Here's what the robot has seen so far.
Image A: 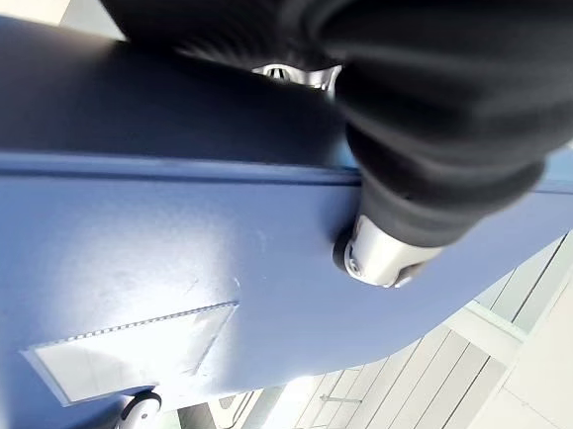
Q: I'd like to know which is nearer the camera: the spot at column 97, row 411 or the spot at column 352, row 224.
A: The spot at column 352, row 224.
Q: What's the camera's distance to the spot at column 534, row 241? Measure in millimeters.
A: Around 142 mm.
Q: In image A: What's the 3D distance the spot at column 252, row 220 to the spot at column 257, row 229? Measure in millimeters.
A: Around 4 mm.
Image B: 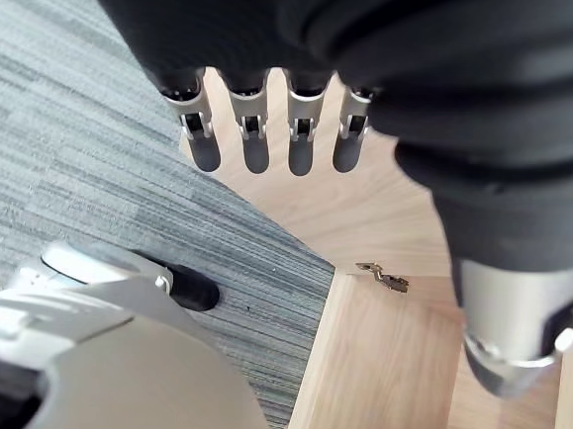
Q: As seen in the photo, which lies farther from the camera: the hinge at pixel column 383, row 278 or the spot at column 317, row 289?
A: The spot at column 317, row 289.
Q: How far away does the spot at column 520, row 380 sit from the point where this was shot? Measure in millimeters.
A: Around 64 mm.
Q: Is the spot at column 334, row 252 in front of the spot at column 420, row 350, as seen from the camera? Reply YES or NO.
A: YES.
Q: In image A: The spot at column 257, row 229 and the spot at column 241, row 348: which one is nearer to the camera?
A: The spot at column 257, row 229.
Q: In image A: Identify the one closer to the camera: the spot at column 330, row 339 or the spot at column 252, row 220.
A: The spot at column 252, row 220.
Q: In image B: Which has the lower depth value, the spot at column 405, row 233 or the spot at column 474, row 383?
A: The spot at column 405, row 233.
